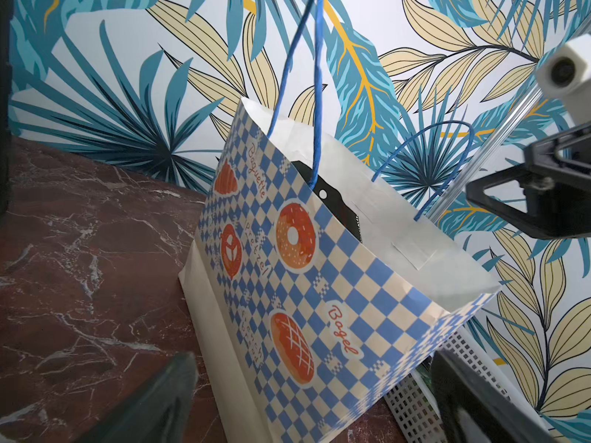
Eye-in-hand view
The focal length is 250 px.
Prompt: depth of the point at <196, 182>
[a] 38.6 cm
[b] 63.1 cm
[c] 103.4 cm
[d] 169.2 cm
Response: [b] 63.1 cm

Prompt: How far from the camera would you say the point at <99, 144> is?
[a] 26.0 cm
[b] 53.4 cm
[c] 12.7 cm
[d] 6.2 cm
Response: [b] 53.4 cm

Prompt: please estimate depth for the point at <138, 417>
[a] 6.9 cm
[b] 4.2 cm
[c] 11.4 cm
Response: [a] 6.9 cm

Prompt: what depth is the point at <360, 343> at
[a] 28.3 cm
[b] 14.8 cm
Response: [b] 14.8 cm

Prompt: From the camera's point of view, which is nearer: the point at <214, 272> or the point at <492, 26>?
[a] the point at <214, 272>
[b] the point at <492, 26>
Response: [a] the point at <214, 272>

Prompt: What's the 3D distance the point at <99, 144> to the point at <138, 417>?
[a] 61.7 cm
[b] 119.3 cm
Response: [a] 61.7 cm

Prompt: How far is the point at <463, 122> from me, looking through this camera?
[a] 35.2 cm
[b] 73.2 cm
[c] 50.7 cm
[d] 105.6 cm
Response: [b] 73.2 cm

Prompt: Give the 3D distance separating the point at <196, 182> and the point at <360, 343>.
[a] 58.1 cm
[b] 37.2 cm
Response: [a] 58.1 cm

